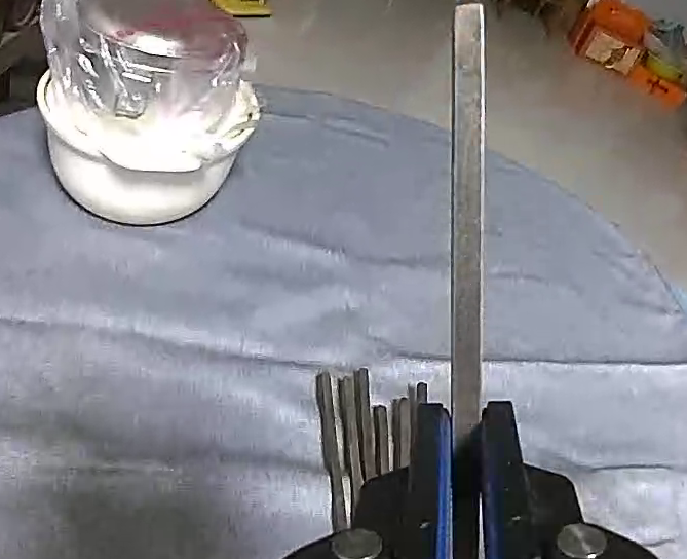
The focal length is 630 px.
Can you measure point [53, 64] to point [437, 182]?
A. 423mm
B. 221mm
A. 423mm
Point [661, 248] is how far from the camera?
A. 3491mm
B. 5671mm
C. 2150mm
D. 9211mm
C. 2150mm
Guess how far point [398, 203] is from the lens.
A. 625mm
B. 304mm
A. 625mm
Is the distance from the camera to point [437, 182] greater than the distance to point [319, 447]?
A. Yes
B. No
A. Yes
